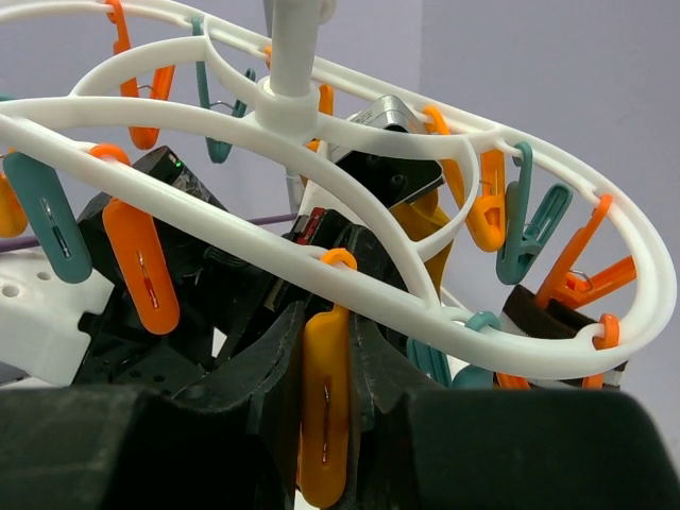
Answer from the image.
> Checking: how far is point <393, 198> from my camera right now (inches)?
8.0in.
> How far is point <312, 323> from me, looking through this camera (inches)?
4.6in.
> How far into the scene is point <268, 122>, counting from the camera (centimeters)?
14.0cm.
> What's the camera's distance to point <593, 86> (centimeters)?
42.7cm.
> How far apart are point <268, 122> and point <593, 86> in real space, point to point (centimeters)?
42.4cm.
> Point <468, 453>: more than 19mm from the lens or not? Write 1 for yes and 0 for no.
1
